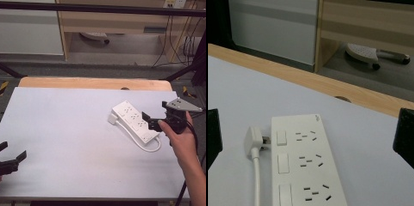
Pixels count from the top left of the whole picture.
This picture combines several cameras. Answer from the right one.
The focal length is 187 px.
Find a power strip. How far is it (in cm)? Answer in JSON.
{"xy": [304, 167], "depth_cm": 24.6}
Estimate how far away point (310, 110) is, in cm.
37.0
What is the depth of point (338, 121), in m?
0.346
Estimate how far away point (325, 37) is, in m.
1.480
